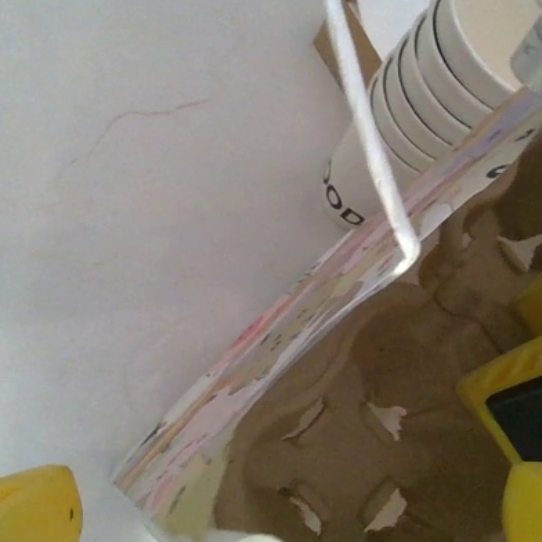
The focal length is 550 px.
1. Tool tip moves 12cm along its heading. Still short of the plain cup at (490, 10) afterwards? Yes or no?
Yes.
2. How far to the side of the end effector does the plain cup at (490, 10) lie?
Right: 3.7in.
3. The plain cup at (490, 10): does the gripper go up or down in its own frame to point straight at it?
Up.
